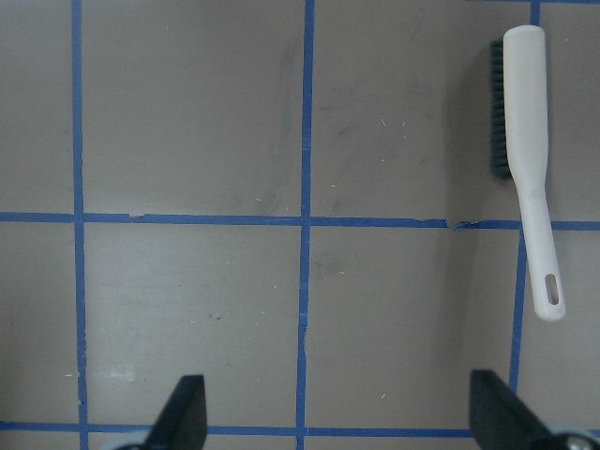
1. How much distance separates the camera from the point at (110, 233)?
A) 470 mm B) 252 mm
A
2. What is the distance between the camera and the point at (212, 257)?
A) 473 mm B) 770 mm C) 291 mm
A
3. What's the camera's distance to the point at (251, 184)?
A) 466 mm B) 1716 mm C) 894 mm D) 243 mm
A
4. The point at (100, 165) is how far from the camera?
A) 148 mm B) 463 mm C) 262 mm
B
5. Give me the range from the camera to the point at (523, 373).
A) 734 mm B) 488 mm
B
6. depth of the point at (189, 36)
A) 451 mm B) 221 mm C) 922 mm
A
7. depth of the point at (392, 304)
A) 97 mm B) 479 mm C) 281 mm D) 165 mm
B
